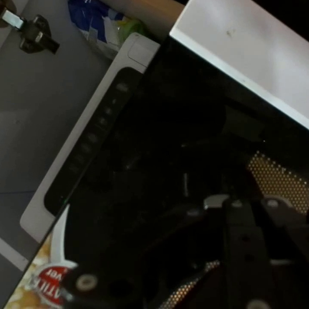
Q: which is deeper the point at (x=255, y=174) or the control panel at (x=90, y=142)
A: the control panel at (x=90, y=142)
Q: Is it the point at (x=59, y=269) or the point at (x=84, y=55) that's closer to the camera?
A: the point at (x=59, y=269)
Q: From the camera's viewpoint, is the point at (x=287, y=209) closer in than the point at (x=37, y=93)? Answer yes or no.
A: yes
Q: Q: distance between the point at (x=59, y=269) and the point at (x=84, y=55)?
A: approximately 40.1 cm
Q: Could you estimate how far the point at (x=32, y=173) is from the camera?
A: approximately 56.7 cm
Q: Give the 3D distance separating the control panel at (x=90, y=142) and the point at (x=37, y=93).
A: approximately 15.8 cm
Q: What's the depth to the point at (x=234, y=248)?
A: approximately 9.1 cm
